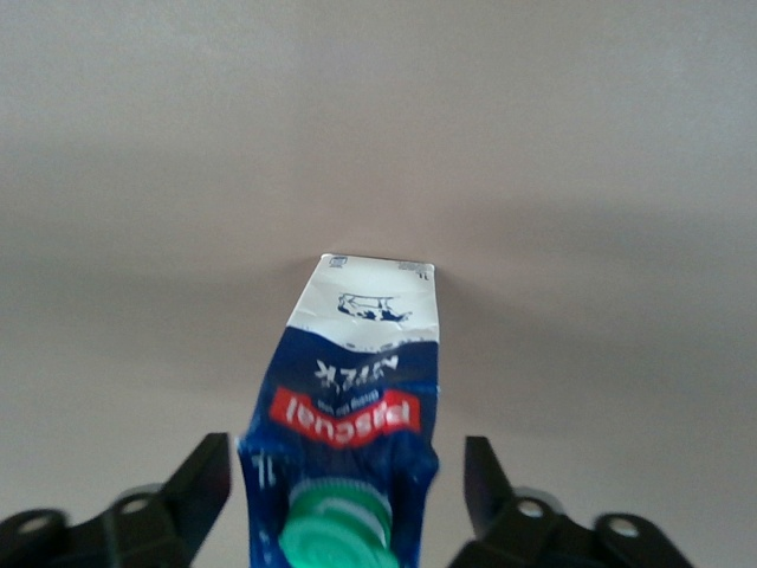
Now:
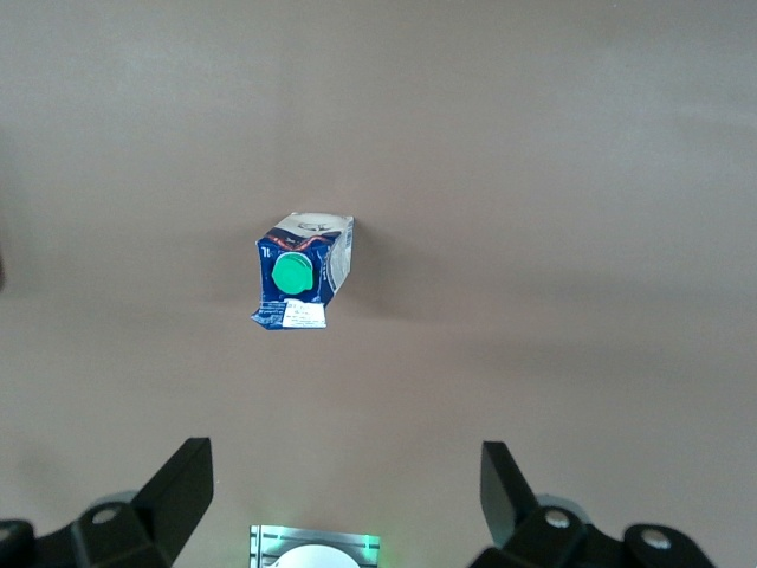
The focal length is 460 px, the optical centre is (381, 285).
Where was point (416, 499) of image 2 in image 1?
out of view
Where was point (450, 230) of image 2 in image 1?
[611, 295]
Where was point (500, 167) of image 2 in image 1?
[732, 183]
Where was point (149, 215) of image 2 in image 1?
[69, 249]
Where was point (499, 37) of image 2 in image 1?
out of view
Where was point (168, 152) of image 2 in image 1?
[93, 135]
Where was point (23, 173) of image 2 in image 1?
out of view
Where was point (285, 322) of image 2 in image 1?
out of view
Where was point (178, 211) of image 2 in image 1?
[118, 243]
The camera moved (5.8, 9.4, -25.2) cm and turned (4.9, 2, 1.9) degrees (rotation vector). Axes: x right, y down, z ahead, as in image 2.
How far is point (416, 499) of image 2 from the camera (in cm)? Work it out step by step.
Match in image 1: out of view, so can't triangulate
Depth by eye ≈ 66.4 cm
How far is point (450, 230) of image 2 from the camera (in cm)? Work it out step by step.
Match in image 1: (611, 295)
Lens distortion: small
Corrected for the turn = (611, 295) rotated by (-4.9, -2, -1.9) degrees = (593, 327)
Shift in x = 593 - 450 = 143 px
Pixels from centre = 593 - 381 = 212 px
Depth = (focal length * move right - pixels from centre * move ahead) / shift = (460 * 5.8 - 212 * (-25.2)) / 143 = (2668 - (-5342.4)) / 143 = 8010.4 / 143 = 56.0 cm
